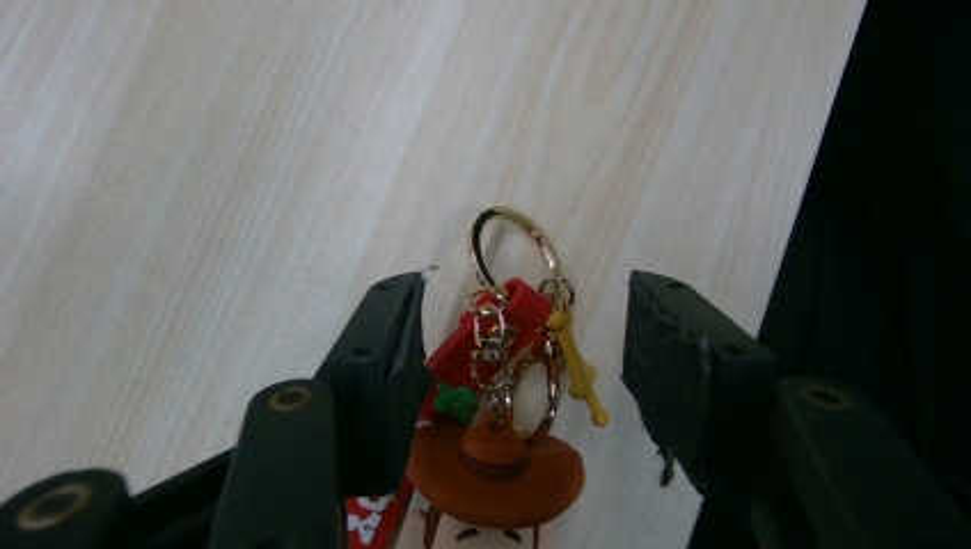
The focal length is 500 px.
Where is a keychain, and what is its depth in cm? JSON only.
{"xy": [498, 474], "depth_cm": 10.1}
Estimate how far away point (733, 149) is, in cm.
13.8
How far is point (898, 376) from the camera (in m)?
0.190
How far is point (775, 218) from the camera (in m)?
0.136
